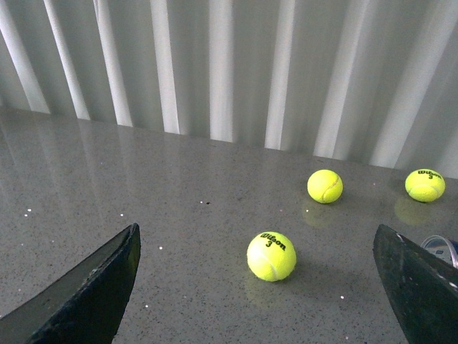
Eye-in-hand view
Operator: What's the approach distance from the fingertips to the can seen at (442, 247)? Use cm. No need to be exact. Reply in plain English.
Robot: To be level with the can seen at (442, 247), the gripper must still advance 20 cm.
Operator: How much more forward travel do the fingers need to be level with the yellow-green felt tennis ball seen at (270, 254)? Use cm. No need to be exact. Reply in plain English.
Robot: Counting only the direction the gripper points, the yellow-green felt tennis ball seen at (270, 254) is ahead of the jaw tips by 20 cm.
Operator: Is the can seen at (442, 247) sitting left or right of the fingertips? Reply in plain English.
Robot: To bring the tool in line with the can seen at (442, 247), nudge it right.
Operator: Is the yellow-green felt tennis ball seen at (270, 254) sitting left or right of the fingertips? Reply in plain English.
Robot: Relative to the gripper, the yellow-green felt tennis ball seen at (270, 254) is on the right.
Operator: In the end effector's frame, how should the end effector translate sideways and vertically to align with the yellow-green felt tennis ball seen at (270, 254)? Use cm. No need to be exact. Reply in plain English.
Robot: The sideways and vertical offset from the gripper's axis to the yellow-green felt tennis ball seen at (270, 254) is 5 cm to the right and 21 cm down.
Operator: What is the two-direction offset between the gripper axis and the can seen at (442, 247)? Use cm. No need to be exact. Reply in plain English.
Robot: To center the can seen at (442, 247) on the tool axis, the gripper moves 28 cm to the right and 20 cm down.
